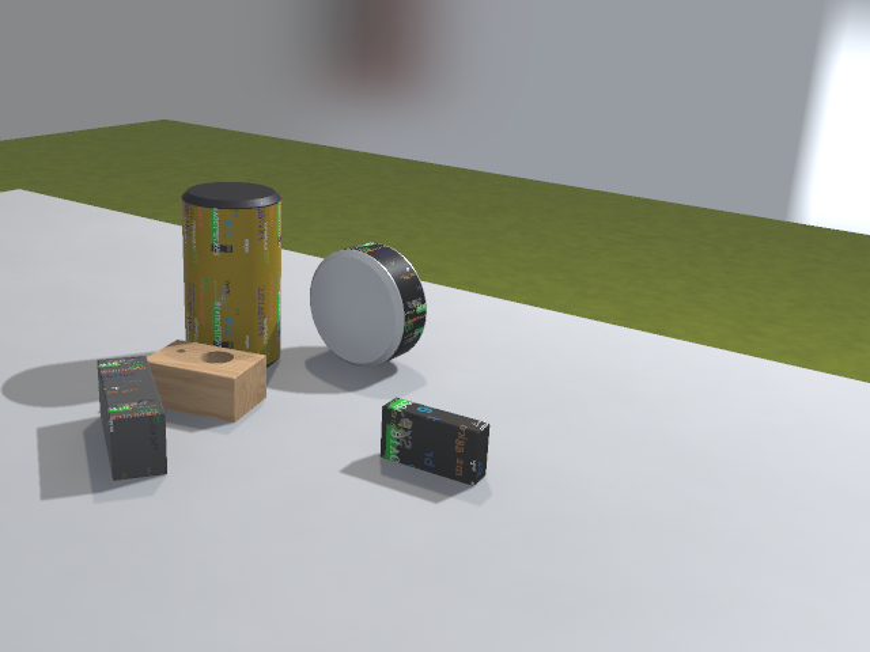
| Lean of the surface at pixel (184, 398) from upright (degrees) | 0 degrees |
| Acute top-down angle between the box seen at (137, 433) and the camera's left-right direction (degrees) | 68 degrees |
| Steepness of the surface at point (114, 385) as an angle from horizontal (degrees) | 0 degrees |
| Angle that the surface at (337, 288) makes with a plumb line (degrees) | 0 degrees |
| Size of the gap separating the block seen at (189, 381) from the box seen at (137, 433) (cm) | 0.7 cm |
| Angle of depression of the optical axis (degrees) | 20 degrees |
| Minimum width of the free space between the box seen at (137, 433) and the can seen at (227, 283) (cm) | 6.7 cm |
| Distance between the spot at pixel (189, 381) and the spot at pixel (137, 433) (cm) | 8.5 cm |
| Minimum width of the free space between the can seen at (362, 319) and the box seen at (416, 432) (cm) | 10.2 cm |
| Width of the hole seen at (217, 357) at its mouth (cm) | 2.1 cm |
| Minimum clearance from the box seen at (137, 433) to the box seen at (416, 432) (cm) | 12.0 cm |
